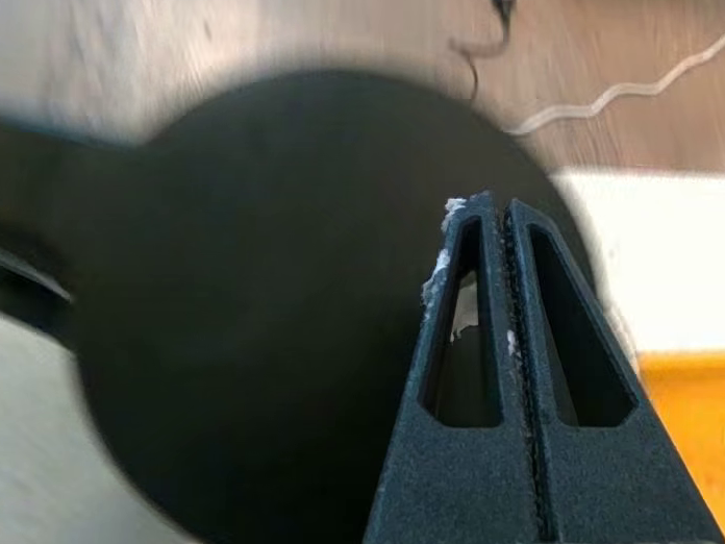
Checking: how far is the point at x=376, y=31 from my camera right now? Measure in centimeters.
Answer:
Estimated at 139.0 cm.
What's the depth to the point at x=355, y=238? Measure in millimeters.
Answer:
Roughly 160 mm from the viewpoint.
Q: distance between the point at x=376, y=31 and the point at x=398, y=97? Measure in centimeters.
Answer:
About 130.1 cm apart.
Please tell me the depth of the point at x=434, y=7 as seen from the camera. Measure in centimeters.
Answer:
Somewhere near 143.3 cm.
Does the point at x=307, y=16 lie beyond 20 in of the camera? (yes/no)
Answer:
Yes.
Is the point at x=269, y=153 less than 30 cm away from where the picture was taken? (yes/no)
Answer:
Yes.
